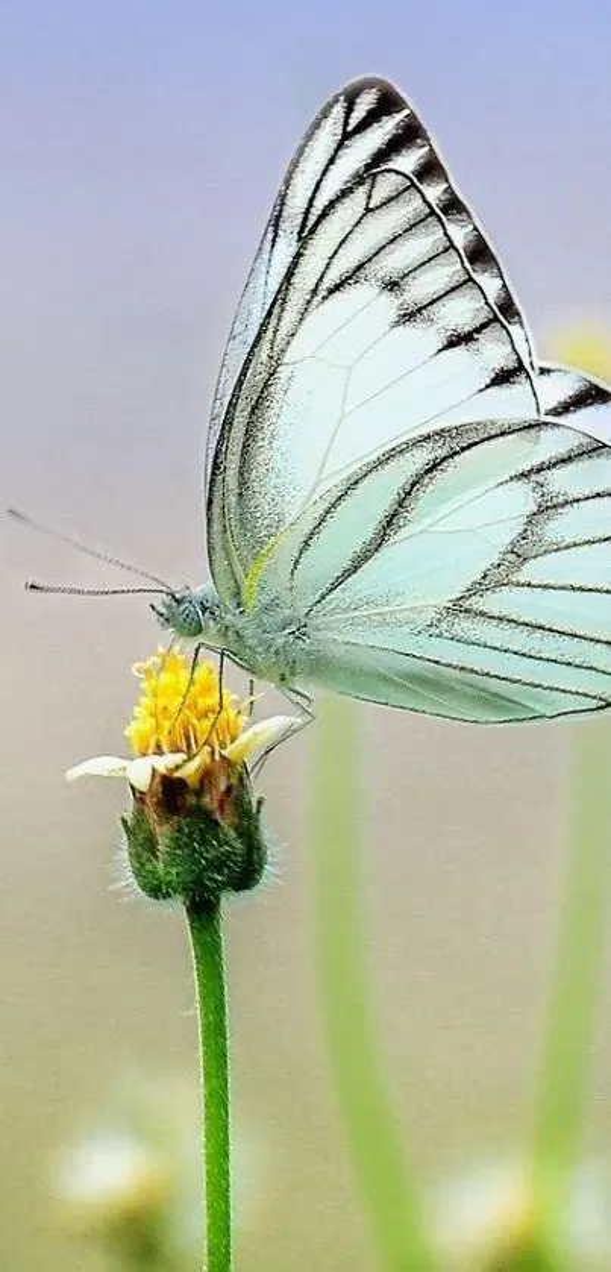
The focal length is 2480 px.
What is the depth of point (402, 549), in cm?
15.2
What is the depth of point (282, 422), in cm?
14.3
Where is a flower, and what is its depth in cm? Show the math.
Position in the image: (190, 784)
Opposite edges: (181, 654), (199, 905)
Size in pixels = sqrt((199 - 181)^2 + (905 - 654)^2) = 252 px
Physical size: about 1.4 cm
Distance = focal length * physical size / size in pixels = 2480 * 1.4 / 252 = 13.8 cm
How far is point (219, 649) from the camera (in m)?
0.145
